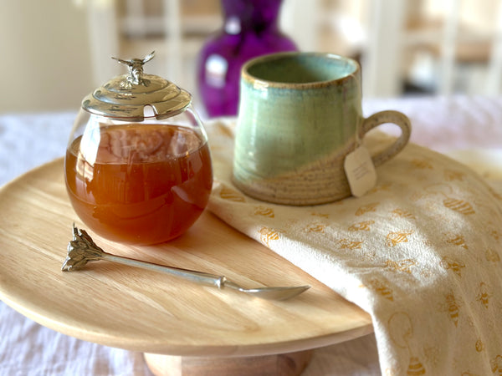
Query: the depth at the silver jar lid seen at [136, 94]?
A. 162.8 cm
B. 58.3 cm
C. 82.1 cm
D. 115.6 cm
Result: B.
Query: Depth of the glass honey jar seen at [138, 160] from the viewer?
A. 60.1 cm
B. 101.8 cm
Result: A.
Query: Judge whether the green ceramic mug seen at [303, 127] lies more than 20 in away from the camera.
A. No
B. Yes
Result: B.
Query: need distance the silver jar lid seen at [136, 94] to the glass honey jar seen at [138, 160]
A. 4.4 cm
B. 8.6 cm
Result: A.
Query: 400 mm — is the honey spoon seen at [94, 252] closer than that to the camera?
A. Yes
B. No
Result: B.
